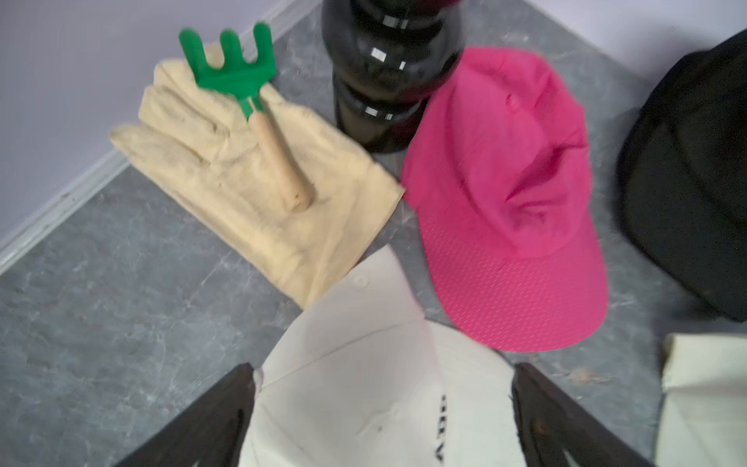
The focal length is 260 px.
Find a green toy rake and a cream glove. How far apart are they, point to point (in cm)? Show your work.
Green toy rake: at (238, 73), depth ~ 24.1 cm
Cream glove: at (258, 182), depth ~ 23.4 cm
Difference across the image ~ 9.8 cm
Depth difference = 24.1 - 23.4 = 0.7 cm
Distance = sqrt(difference across the image**2 + depth difference**2) = sqrt(9.8**2 + 0.7**2) = 9.8 cm
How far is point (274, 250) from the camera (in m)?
0.220
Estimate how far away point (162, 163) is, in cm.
22.4
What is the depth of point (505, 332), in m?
0.219
